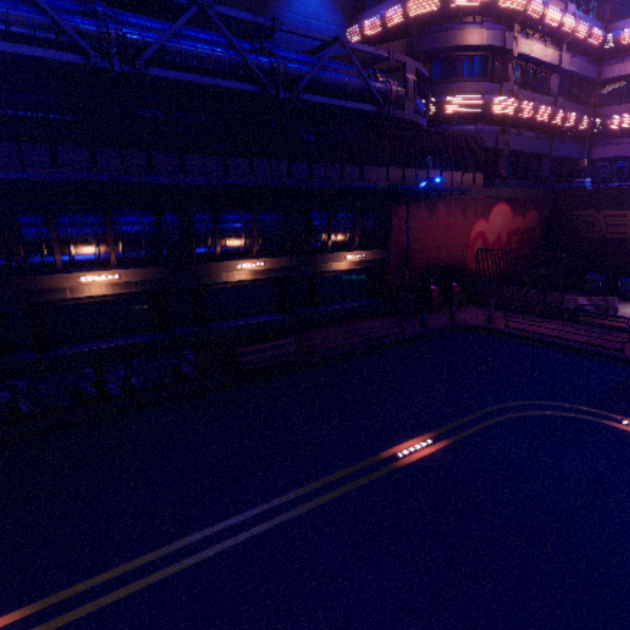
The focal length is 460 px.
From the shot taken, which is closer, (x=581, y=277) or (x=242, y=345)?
(x=242, y=345)

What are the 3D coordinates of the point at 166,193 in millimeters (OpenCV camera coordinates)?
(-4680, -3788, 15985)

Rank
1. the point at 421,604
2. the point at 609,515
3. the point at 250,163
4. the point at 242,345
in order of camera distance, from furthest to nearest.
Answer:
the point at 250,163 > the point at 242,345 > the point at 609,515 > the point at 421,604

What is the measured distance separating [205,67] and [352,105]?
5.53 m

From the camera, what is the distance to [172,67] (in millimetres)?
15678

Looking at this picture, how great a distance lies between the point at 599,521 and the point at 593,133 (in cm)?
3140

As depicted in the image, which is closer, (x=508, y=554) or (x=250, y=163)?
(x=508, y=554)

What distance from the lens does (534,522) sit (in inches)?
280

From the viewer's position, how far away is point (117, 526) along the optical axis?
7822mm

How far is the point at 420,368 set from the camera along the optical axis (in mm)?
15014

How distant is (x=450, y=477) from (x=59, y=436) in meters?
9.11

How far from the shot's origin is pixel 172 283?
1666 cm

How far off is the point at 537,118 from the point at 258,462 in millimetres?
26050

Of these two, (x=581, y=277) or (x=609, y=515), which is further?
(x=581, y=277)

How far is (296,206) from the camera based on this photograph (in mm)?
19941

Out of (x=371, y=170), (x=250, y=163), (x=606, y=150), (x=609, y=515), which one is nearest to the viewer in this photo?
(x=609, y=515)

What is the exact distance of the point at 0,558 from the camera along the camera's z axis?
726 cm

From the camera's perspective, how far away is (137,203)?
51.5 feet

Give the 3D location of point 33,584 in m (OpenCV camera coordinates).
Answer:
(-3.98, 3.88, 6.66)

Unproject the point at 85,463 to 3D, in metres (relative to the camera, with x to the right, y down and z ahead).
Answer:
(-4.78, 3.19, 10.01)

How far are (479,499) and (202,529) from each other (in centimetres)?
486

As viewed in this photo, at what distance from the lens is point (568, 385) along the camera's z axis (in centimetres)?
1292

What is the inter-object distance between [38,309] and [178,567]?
36.8ft
